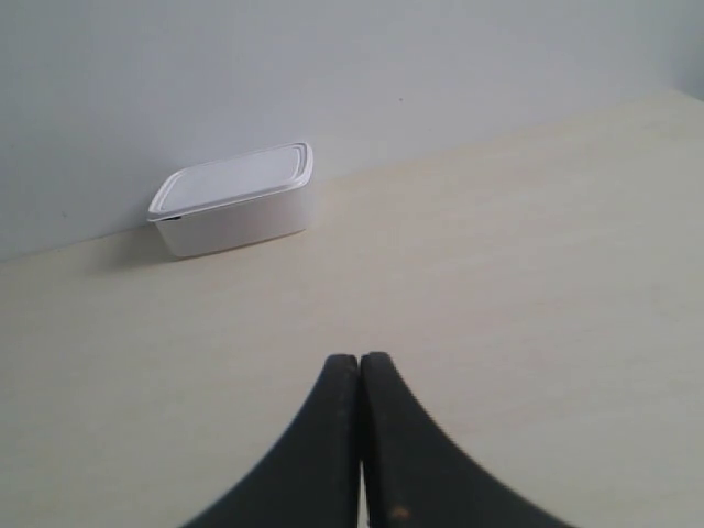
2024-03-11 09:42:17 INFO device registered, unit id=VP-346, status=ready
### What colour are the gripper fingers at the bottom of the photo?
The gripper fingers are black.

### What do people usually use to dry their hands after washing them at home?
A towel

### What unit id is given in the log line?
The unit id is VP-346.

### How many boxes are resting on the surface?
There is one box on the surface.

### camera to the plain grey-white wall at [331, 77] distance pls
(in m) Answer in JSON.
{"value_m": 0.642}

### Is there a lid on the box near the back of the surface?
Yes, the box has a lid on it.

